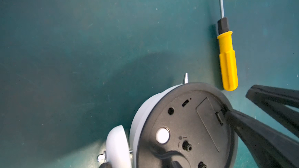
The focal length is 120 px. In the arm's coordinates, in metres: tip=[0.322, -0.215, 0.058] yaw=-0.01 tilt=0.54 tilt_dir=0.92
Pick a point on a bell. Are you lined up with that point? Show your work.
Bell: at (117, 152)
Spot straight below the gripper: (141, 162)
Gap right in the image ≈ -0.018 m
Gap up in the image ≈ 0.008 m
Image right, in the arm's axes = (cos(yaw), sin(yaw)) = (cos(-0.01), sin(-0.01)) = (1.000, -0.010)
Image up, in the arm's axes = (-sin(yaw), cos(yaw)) = (0.010, 1.000)
Move = gap right × image right + gap up × image up = -0.018 × (1.000, -0.010) + 0.008 × (0.010, 1.000) = (-0.018, 0.008) m
Target = tip + move = (0.322, -0.215) + (-0.018, 0.008) = (0.304, -0.207) m
Length of the move = √((-0.018)² + 0.008²) = 0.01970 m
Lined up (within 0.02 m)? 0.01970 < 0.02, so yes
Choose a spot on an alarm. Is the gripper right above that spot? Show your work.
Alarm: at (184, 138)
Spot straight below the gripper: (141, 162)
Gap right in the image ≈ 0.040 m
Gap up in the image ≈ 0.014 m
Image right, in the arm's axes = (cos(yaw), sin(yaw)) = (cos(-0.01), sin(-0.01)) = (1.000, -0.010)
Image up, in the arm's axes = (-sin(yaw), cos(yaw)) = (0.010, 1.000)
Move = gap right × image right + gap up × image up = 0.040 × (1.000, -0.010) + 0.014 × (0.010, 1.000) = (0.040, 0.014) m
Target = tip + move = (0.322, -0.215) + (0.040, 0.014) = (0.362, -0.201) m
Length of the move = √(0.040² + 0.014²) = 0.042 m
Lined up (within 0.02 m)? 0.042 ≥ 0.02, so no
